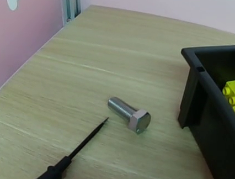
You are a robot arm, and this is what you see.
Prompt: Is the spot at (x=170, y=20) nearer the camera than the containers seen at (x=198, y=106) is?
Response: No

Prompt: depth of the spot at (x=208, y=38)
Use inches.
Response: 15.4 inches

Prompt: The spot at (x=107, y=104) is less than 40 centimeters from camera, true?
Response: Yes

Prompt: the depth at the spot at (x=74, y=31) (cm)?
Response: 39.8 centimeters

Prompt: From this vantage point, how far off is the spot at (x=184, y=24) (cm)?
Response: 42.8 centimeters

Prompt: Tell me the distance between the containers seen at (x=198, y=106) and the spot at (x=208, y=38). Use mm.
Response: 229 millimeters

